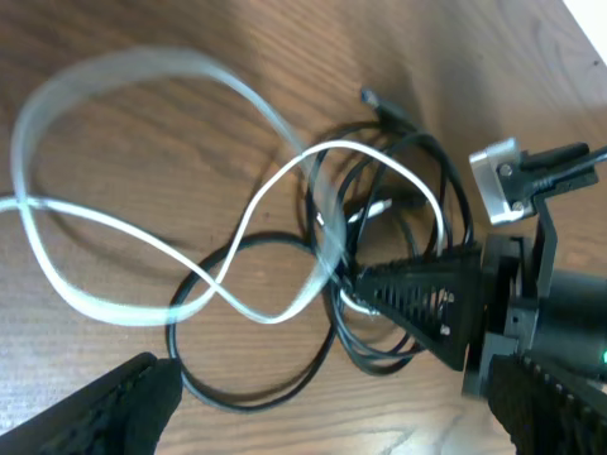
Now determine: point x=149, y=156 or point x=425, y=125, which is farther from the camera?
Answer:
Looks like point x=425, y=125.
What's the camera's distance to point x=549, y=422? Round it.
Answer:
Depth: 7 centimeters.
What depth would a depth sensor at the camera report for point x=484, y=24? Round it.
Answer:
The camera is 40 centimeters from point x=484, y=24.
